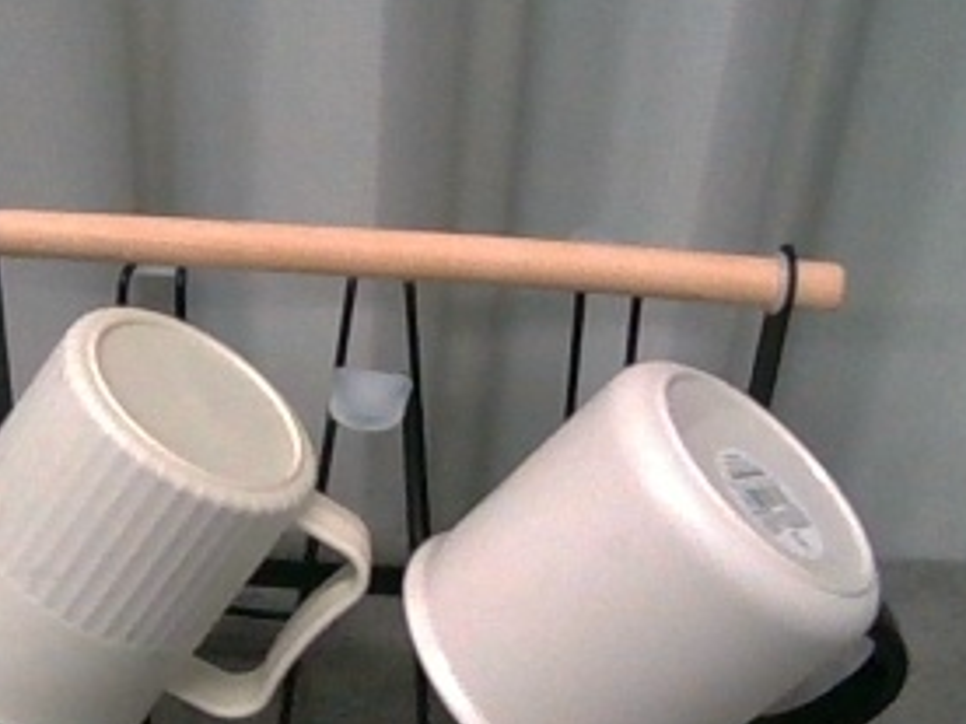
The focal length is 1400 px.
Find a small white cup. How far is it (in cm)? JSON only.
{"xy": [670, 568], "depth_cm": 31.7}
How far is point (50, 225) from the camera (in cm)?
39.5
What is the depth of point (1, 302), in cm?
41.3
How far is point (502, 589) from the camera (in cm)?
34.6
